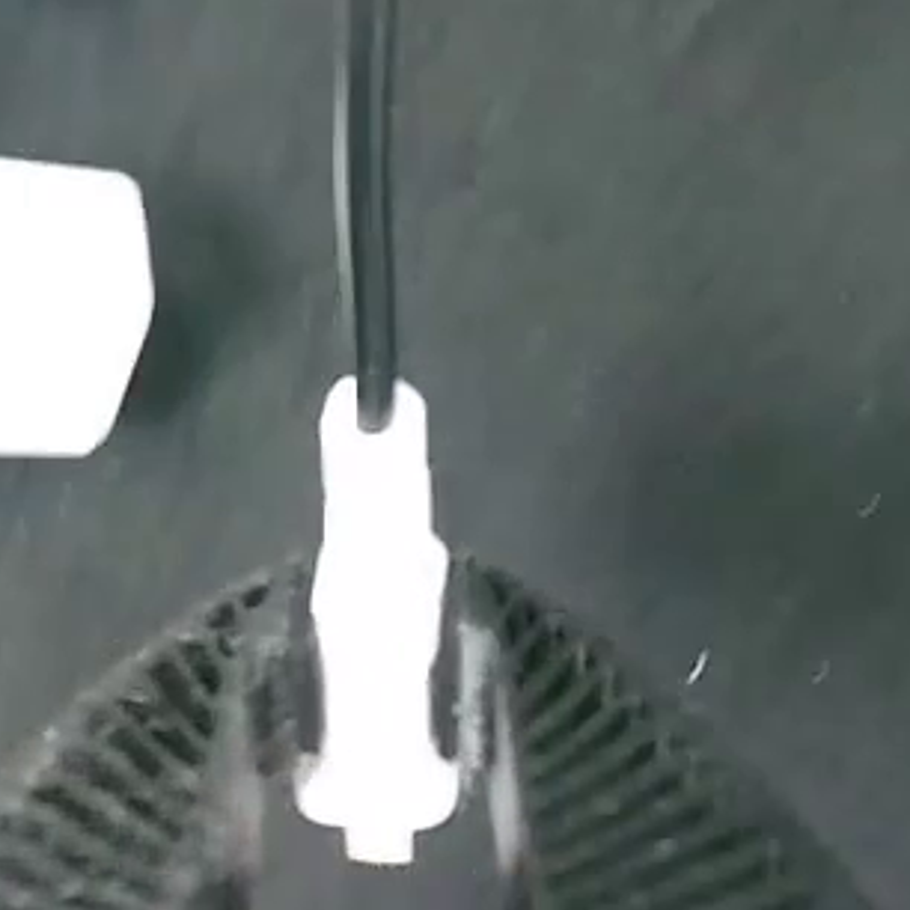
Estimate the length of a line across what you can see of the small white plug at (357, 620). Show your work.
Physical span: about 1.2 cm
Opposite edges: (312, 618), (440, 626)
Span in the image = sqrt((440 - 312)^2 + (626 - 618)^2) = 128 px
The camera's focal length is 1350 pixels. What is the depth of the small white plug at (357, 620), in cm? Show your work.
Distance = focal length * physical span / span in the image = 1350 * 1.2 / 128 = 12.7 cm
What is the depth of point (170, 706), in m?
0.108
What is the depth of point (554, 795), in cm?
10.0
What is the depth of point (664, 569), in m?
0.200
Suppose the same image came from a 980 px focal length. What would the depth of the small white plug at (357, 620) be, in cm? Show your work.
Distance = focal length * physical span / span in the image = 980 * 1.2 / 128 = 9.2 cm
